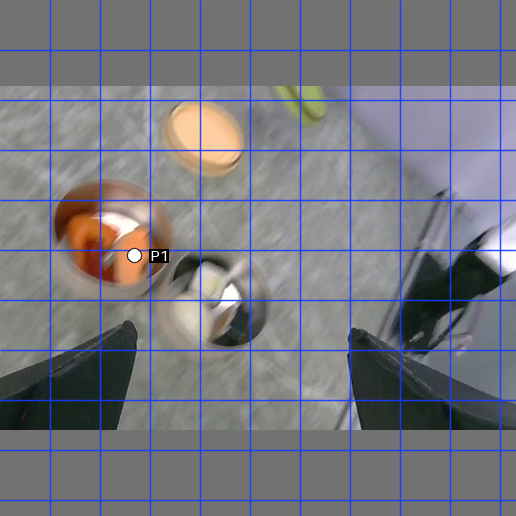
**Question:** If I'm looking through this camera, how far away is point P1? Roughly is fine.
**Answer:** In this image, the depth of point P1 is roughly 41 cm.

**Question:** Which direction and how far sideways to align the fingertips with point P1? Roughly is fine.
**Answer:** The side-to-side move that centers the gripper on point P1 is 12 cm to the left.

